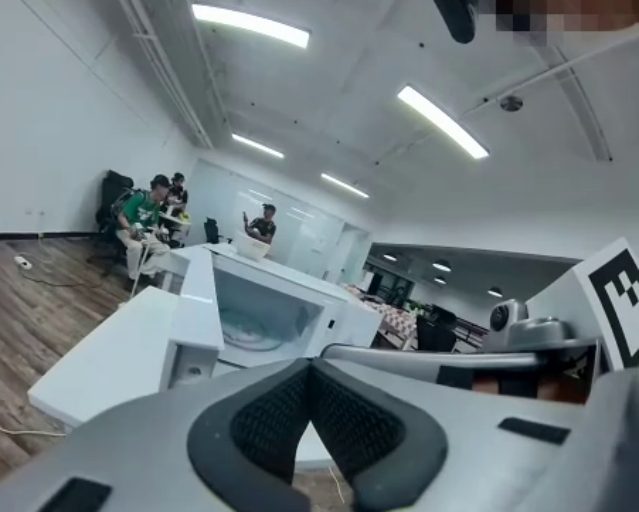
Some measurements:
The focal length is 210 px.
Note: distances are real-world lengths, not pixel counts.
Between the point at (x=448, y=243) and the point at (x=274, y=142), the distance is 4.71 meters.
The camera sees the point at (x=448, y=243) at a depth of 3.66 meters.
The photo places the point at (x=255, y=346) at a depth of 0.52 meters.
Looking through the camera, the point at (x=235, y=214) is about 5.17 meters away.
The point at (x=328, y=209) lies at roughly 5.78 meters from the camera.
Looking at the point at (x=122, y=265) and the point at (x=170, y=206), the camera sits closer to the point at (x=122, y=265).
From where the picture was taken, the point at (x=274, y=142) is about 5.10 meters away.
